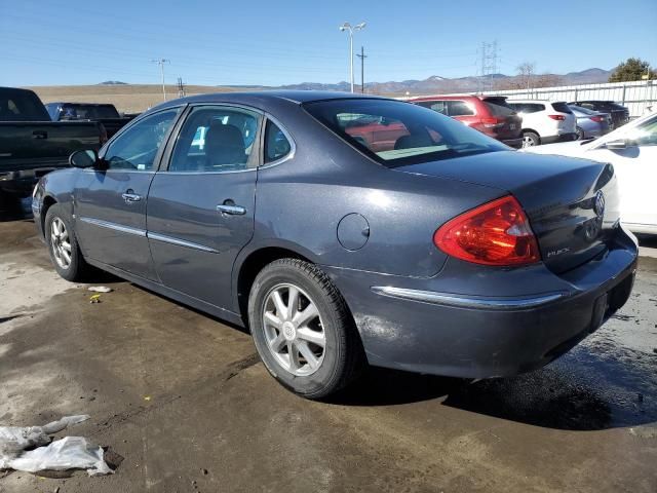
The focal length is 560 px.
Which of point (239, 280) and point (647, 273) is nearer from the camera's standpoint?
point (239, 280)

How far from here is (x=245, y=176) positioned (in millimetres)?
3133

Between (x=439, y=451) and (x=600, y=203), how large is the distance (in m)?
1.50

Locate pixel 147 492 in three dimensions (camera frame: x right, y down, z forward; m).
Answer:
(-0.75, 1.02, 2.34)

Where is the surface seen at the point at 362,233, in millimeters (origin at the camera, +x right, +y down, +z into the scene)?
(156, -58, 2541)

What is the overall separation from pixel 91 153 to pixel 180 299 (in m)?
1.58

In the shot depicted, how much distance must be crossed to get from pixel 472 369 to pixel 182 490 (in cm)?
133

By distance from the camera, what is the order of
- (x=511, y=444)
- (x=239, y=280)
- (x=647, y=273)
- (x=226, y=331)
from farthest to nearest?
(x=647, y=273) > (x=226, y=331) > (x=239, y=280) > (x=511, y=444)

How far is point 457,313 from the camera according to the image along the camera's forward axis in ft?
7.67

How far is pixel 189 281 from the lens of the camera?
3602 mm

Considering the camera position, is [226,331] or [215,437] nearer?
[215,437]

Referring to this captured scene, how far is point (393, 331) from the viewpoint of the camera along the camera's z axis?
2.54 m

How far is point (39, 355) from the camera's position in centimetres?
370

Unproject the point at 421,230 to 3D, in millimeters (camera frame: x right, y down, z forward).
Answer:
(397, -68, 2402)

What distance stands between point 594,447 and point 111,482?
2.14 m

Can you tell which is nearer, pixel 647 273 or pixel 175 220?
pixel 175 220

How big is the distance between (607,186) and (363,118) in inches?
54.3

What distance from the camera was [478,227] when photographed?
2.34 m

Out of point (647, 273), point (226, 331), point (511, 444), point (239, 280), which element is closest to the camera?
point (511, 444)

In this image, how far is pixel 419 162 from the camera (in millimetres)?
2787

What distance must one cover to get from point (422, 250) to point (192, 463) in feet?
4.59

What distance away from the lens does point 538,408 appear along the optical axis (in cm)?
288

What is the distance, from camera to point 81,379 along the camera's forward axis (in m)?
3.34
